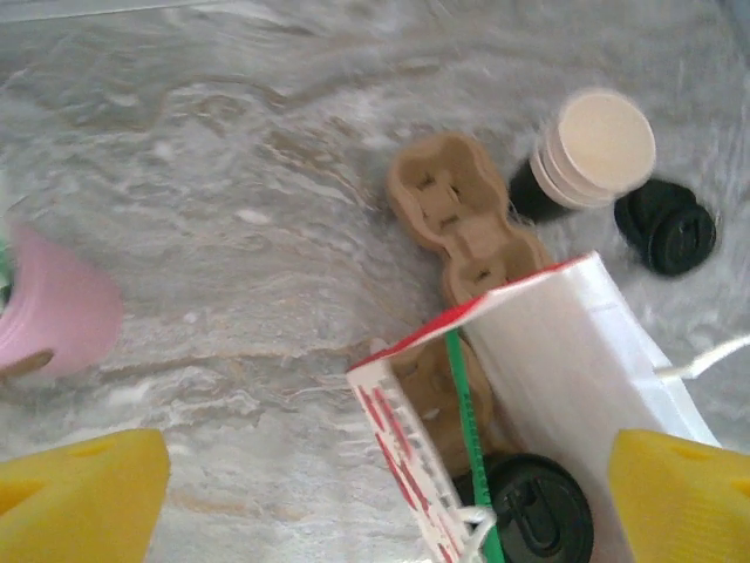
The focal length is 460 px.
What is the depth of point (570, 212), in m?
0.43
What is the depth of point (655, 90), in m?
0.58
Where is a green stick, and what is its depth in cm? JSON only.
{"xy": [466, 434], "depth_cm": 33.8}
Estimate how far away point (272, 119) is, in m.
0.48
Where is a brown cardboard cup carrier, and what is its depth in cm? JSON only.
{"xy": [455, 223], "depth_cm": 44.1}
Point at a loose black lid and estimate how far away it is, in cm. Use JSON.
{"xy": [666, 228], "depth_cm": 47.8}
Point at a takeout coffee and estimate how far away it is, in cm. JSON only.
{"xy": [541, 509], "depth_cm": 30.5}
